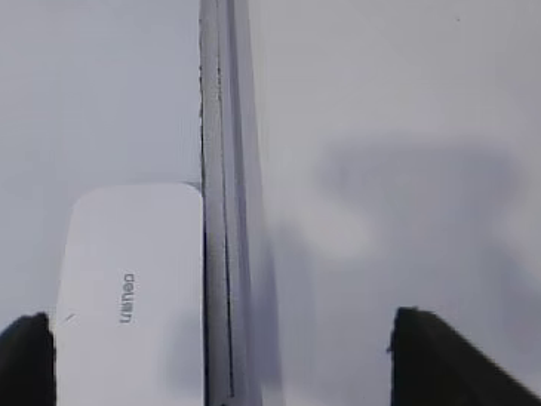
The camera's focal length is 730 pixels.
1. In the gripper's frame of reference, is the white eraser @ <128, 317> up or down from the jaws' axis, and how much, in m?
0.091 meters down
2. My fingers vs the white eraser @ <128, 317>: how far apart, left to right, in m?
0.034 meters left
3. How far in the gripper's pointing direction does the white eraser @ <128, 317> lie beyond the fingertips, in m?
approximately 0.152 meters
